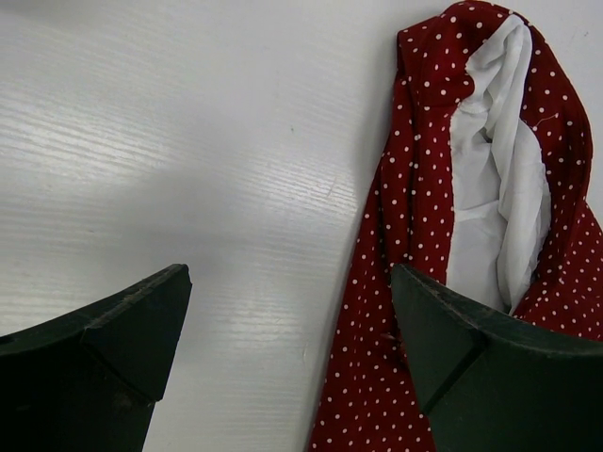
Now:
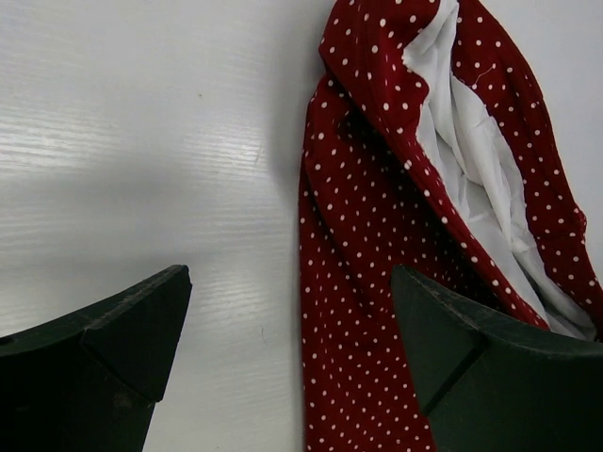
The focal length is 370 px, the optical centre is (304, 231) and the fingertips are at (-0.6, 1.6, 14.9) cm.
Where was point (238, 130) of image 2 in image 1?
[318, 164]
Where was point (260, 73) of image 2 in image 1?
[346, 119]
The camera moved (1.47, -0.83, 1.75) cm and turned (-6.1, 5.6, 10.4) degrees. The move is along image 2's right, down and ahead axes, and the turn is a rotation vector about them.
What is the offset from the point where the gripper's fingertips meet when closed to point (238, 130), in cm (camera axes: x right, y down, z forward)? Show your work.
Match in image 1: (318, 164)
Lens distortion: small
Without the rotation = (318, 164) rotated by (6.1, -5.6, -10.4) degrees = (266, 124)
Shift in x = 266 - 238 = 28 px
Pixels from centre = 266 - 304 = -38 px
Depth = (focal length * move right - pixels from centre * move ahead) / shift = (370 * 1.47 - (-38) * 1.75) / 28 = (543.9 - (-66.5)) / 28 = 610.4 / 28 = 21.8 cm
Right of the camera = (x - centre x) * depth / focal length = (238 - 304) * 21.8 / 370 = -3.9 cm
Down from the camera = (y - centre y) * depth / focal length = (130 - 231) * 21.8 / 370 = -6.0 cm
From the fingertips = (right, down, depth) - fingertips = (-3.9, -6.0, 21.8) - (-0.6, 1.6, 14.9) = (-3.3, -7.6, 6.9) cm
If I closed now, would that point be between the fingertips? no
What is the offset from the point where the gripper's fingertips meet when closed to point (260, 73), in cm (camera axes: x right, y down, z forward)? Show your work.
Match in image 1: (346, 119)
Lens distortion: small
Without the rotation = (346, 119) rotated by (6.1, -5.6, -10.4) degrees = (285, 72)
Shift in x = 285 - 260 = 25 px
Pixels from centre = 285 - 304 = -19 px
Depth = (focal length * move right - pixels from centre * move ahead) / shift = (370 * 1.47 - (-19) * 1.75) / 25 = (543.9 - (-33.25)) / 25 = 577.15 / 25 = 23.1 cm
Right of the camera = (x - centre x) * depth / focal length = (260 - 304) * 23.1 / 370 = -2.7 cm
Down from the camera = (y - centre y) * depth / focal length = (73 - 231) * 23.1 / 370 = -9.9 cm
From the fingertips = (right, down, depth) - fingertips = (-2.7, -9.9, 23.1) - (-0.6, 1.6, 14.9) = (-2.1, -11.5, 8.2) cm
If I closed now, would that point be between the fingertips? no
